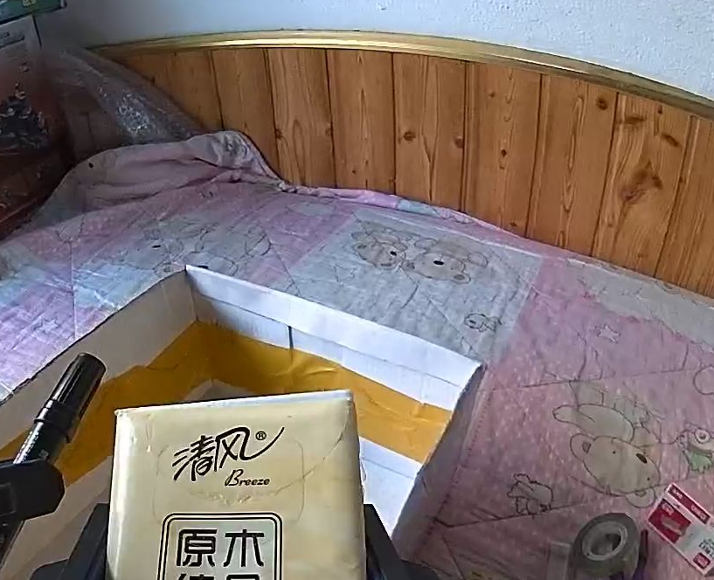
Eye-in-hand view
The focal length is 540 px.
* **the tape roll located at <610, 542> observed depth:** 310 mm
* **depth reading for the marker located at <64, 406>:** 167 mm
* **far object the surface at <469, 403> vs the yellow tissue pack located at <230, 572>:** the surface at <469, 403>
